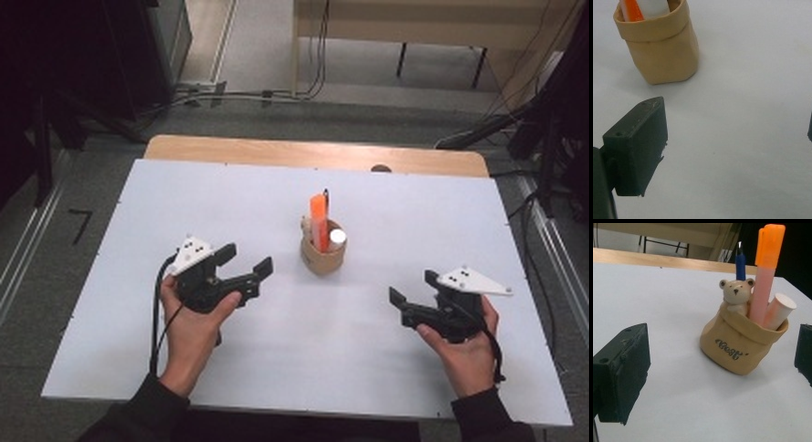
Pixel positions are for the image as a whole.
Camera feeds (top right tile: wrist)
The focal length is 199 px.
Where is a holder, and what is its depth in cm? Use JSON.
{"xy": [658, 43], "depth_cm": 18.1}
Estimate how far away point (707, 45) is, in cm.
26.7
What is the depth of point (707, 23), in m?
0.303
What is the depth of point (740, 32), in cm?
28.0
